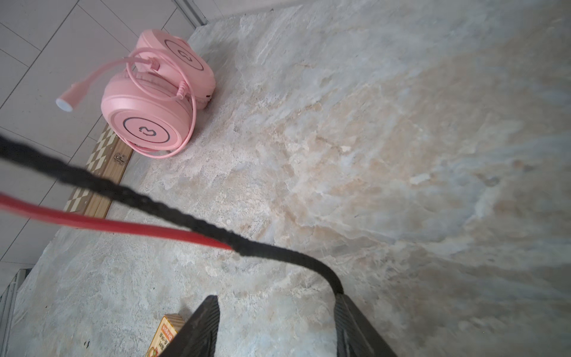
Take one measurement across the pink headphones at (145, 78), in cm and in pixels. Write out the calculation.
Actual size: about 14.0 cm
Edges: (115, 132), (170, 35)
Size in the image = sqrt((170 - 115)^2 + (132 - 35)^2) = 112 px
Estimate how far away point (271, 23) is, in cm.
29.9
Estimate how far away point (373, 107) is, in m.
0.16
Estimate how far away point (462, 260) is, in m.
0.10
